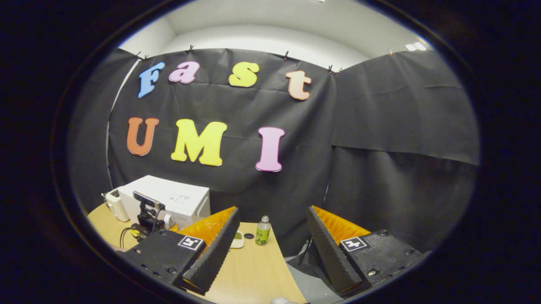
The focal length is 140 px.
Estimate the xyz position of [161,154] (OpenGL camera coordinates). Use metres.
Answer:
(-0.746, -0.013, -0.729)

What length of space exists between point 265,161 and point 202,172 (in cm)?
42.8

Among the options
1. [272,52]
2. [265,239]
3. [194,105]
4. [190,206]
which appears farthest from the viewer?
[272,52]

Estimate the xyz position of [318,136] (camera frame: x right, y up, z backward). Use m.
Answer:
(0.339, 0.126, -0.935)

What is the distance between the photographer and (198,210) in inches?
18.38

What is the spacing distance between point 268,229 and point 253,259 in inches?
7.19

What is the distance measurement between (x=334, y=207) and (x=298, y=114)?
30.84 inches

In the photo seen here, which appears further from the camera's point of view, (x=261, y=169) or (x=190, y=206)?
(x=261, y=169)

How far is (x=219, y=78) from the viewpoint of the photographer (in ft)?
2.619

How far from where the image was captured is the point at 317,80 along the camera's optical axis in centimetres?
92.2

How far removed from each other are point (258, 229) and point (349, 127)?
2.817 ft

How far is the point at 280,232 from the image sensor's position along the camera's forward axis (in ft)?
3.070

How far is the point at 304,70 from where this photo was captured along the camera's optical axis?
2.979ft

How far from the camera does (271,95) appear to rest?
2.869 ft

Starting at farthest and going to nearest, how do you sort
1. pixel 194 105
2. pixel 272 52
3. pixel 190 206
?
pixel 272 52, pixel 194 105, pixel 190 206

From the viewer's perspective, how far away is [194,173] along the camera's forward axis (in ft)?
2.622

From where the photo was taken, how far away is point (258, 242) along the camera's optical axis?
0.528m

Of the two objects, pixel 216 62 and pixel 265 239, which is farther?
pixel 216 62

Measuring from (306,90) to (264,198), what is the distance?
0.938 meters

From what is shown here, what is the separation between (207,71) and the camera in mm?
763

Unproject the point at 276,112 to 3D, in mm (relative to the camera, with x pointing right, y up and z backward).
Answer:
(38, 300, -896)

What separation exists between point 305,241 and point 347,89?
1.497 m

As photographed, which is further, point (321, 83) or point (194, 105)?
point (321, 83)
